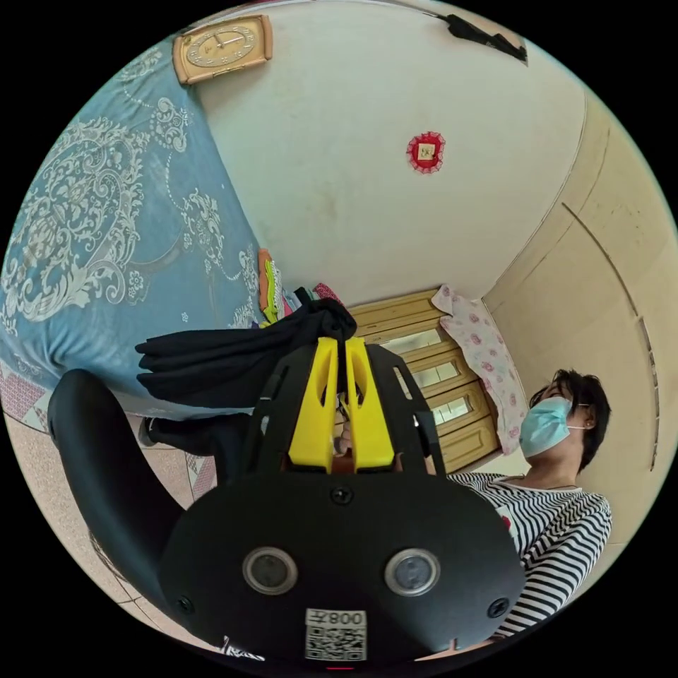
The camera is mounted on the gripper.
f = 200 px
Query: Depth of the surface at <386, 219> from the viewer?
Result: 1223 millimeters
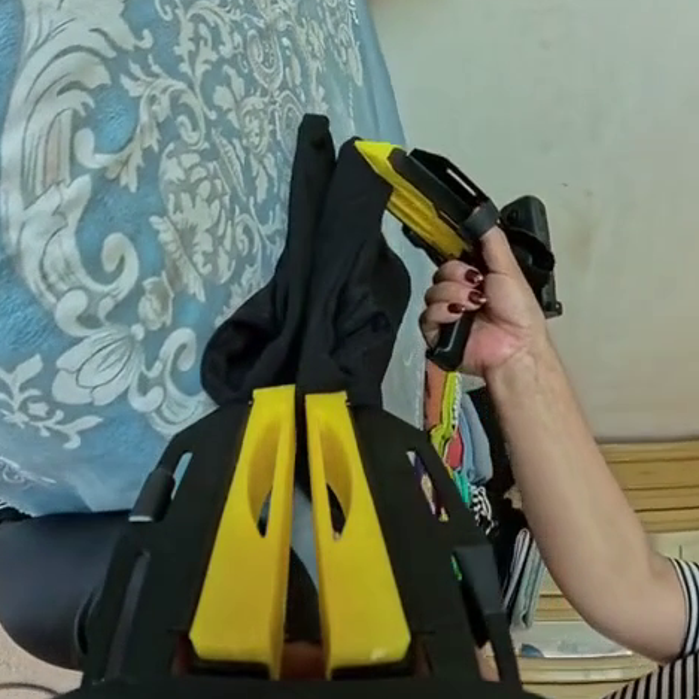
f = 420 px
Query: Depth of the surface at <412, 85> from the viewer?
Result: 939 millimeters
